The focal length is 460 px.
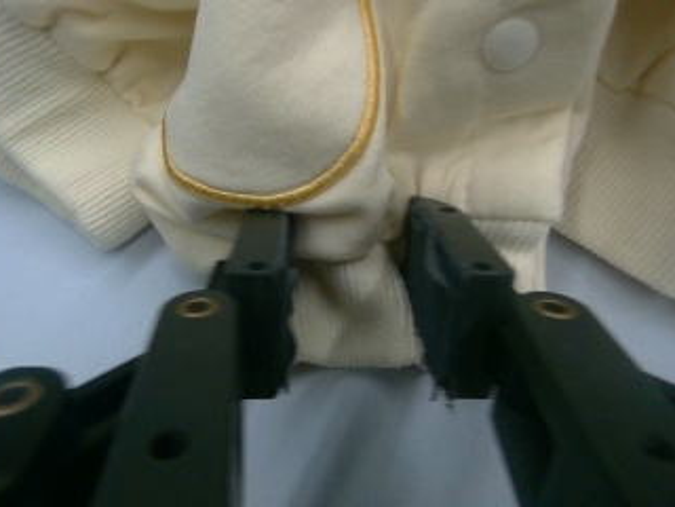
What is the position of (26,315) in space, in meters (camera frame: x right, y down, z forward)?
(-0.079, 0.016, 0.112)

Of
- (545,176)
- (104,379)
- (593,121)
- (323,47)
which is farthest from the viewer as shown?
(593,121)

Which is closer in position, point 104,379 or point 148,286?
point 104,379

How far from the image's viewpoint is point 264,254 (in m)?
0.08

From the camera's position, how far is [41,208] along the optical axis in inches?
5.05

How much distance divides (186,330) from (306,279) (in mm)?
42

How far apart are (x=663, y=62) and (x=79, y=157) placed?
0.549ft

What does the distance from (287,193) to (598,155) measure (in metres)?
0.10

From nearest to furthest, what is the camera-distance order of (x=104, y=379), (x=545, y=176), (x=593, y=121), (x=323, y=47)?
(x=104, y=379) < (x=323, y=47) < (x=545, y=176) < (x=593, y=121)

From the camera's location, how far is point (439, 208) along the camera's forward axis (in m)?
0.10

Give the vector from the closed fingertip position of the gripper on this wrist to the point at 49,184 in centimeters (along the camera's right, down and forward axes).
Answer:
(-8.5, -2.1, 1.1)

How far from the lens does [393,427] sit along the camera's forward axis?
0.10 meters

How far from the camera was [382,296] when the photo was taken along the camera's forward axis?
0.10m

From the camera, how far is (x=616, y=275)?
4.84 inches

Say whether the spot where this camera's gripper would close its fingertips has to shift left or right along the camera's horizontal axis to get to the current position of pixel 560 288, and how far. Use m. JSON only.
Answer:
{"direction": "right", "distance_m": 0.050}

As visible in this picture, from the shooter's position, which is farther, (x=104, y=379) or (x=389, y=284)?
(x=389, y=284)

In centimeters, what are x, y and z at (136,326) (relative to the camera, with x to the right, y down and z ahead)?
(-5.0, 1.8, 11.1)

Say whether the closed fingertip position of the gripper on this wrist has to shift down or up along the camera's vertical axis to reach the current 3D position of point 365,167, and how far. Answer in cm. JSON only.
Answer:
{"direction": "up", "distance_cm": 2.1}

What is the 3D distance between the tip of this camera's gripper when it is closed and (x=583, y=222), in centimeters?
6.5

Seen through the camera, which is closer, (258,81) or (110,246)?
(258,81)

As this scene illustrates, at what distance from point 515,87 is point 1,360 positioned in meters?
0.14

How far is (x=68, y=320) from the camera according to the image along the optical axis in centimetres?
11.2

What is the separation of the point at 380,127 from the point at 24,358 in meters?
0.10

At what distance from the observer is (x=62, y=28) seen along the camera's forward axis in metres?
0.12

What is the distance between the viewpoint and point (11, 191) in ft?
0.43

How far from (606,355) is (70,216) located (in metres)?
0.13

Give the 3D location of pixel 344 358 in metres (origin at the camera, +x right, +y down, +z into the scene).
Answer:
(0.002, 0.025, 0.110)
